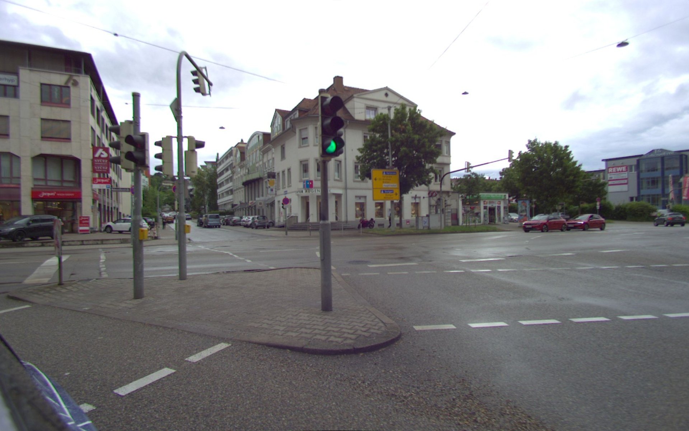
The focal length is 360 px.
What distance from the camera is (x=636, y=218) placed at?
58.1 m

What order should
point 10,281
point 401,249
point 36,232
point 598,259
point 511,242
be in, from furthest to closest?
point 36,232
point 511,242
point 401,249
point 598,259
point 10,281

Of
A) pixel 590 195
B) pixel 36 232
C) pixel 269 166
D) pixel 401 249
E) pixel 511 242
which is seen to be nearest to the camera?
pixel 401 249

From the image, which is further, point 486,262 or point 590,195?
point 590,195

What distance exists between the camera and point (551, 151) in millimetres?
41008

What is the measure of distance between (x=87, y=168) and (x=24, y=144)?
4.73 m

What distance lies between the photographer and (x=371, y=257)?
12.5m

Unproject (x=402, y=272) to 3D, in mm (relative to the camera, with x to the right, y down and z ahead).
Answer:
(1613, 1444, 9131)

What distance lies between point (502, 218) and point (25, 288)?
52.9 metres

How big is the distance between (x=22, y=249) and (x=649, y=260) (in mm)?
29502

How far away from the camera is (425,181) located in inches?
1302

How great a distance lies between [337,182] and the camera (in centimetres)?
3642

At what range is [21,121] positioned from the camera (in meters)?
30.7

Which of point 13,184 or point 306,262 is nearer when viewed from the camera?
point 306,262

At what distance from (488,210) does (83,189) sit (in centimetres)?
4738

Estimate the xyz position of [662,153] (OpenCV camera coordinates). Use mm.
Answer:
(70380, -12749, 77829)

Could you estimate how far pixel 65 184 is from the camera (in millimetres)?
33759

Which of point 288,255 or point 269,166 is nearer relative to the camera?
point 288,255

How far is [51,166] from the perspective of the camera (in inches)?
1293

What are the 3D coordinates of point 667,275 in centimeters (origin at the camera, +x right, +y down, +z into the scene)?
(766, 138, 836)

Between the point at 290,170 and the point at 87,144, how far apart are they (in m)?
19.6

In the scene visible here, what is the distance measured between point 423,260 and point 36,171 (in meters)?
36.5

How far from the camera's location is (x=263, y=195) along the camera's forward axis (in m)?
56.6
